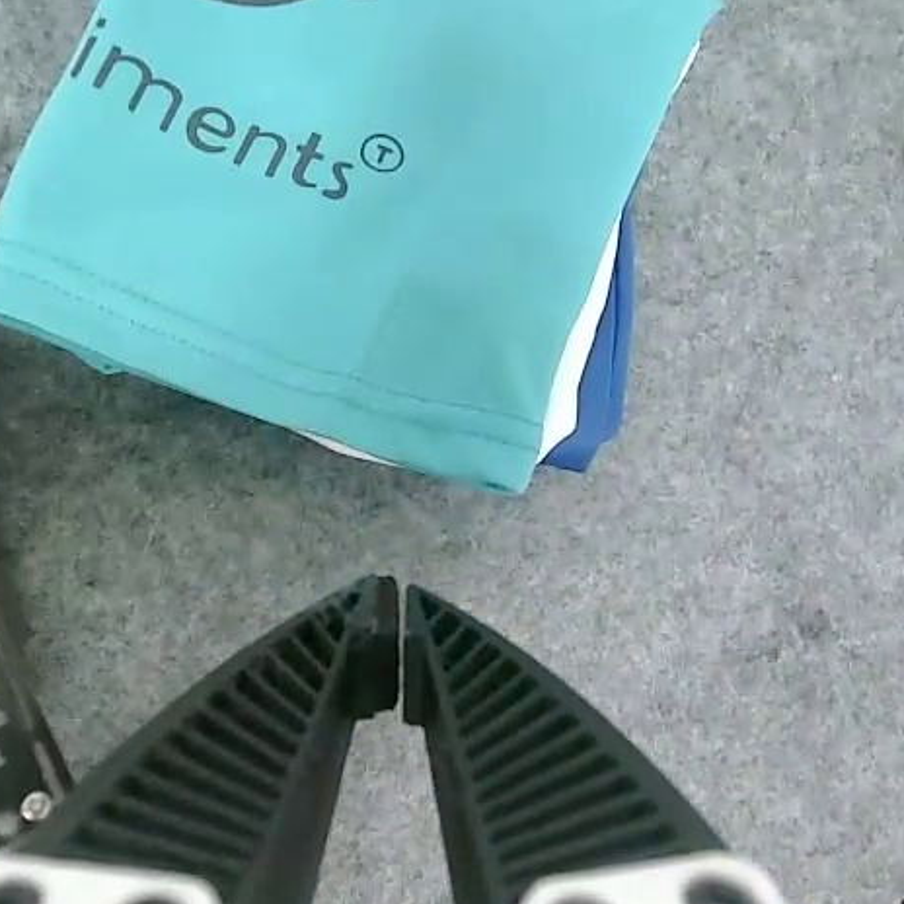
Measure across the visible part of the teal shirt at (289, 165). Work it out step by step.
True size ≈ 16.9 cm
Endpoints: (44, 107), (634, 248)
Size in pixels = √((634 - 44)² + (248 - 107)²) = 607 px
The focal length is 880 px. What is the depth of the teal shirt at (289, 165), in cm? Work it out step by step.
Distance from the camera = focal length × true size / size in pixels = 880 × 16.9 / 607 = 24.5 cm
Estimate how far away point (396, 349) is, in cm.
22.0
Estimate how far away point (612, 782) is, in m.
0.092
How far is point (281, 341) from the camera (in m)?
0.218
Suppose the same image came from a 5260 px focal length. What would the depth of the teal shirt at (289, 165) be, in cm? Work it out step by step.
Distance from the camera = focal length × true size / size in pixels = 5260 × 16.9 / 607 = 146.4 cm
